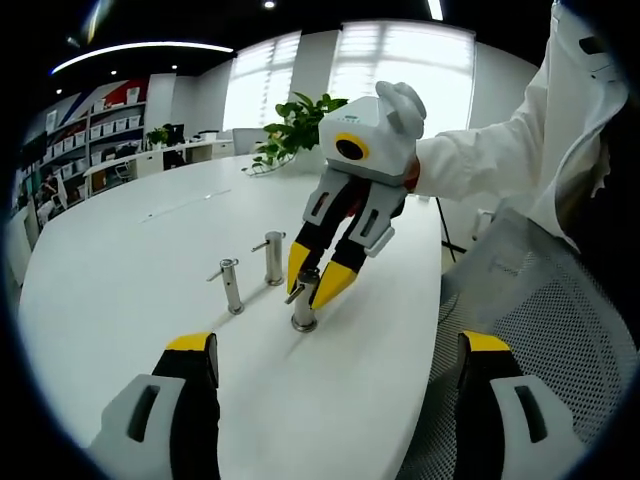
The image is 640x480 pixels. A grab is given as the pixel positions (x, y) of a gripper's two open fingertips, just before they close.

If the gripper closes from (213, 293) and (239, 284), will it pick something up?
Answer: No

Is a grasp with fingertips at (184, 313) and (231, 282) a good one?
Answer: No

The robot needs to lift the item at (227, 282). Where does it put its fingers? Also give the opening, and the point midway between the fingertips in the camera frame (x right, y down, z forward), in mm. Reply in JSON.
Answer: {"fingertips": [[210, 288], [245, 289]], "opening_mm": 37, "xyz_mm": [-105, 44, 187]}

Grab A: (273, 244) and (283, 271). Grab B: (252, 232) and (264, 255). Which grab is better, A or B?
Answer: A

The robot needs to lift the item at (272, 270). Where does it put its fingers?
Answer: [[250, 256], [296, 261]]

